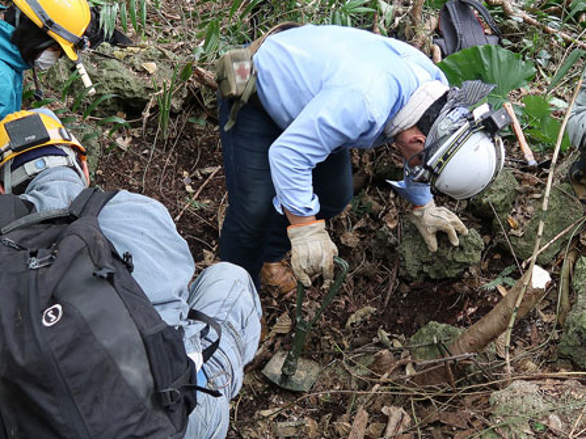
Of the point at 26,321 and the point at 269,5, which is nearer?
the point at 26,321

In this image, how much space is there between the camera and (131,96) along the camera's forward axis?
420cm

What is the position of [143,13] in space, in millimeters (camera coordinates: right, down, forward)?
(-1057, -1460, 4566)

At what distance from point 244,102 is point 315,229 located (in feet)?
2.14

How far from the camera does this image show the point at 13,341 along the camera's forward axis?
153cm

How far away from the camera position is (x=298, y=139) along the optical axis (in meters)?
2.58

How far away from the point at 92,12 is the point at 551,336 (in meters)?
3.03

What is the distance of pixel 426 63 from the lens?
9.16 ft

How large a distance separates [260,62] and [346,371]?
1.53 metres

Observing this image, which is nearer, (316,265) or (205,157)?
(316,265)

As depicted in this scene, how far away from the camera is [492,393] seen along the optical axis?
244 centimetres

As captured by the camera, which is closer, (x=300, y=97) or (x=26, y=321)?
(x=26, y=321)

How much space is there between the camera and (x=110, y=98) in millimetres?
4228

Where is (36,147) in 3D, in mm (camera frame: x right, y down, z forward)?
(-851, -241, 2164)

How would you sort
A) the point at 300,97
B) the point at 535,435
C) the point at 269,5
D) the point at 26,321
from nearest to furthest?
1. the point at 26,321
2. the point at 535,435
3. the point at 300,97
4. the point at 269,5

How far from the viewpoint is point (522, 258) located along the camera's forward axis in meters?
3.55

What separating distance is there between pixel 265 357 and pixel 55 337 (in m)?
1.86

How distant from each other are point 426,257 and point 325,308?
0.66 metres

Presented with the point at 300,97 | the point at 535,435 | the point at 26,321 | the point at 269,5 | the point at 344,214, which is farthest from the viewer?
the point at 269,5

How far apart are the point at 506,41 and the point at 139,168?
9.72 ft

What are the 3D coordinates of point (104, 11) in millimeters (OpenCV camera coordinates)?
(-1239, -1372, 4242)

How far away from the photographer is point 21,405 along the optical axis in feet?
5.04

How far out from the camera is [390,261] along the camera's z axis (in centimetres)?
375
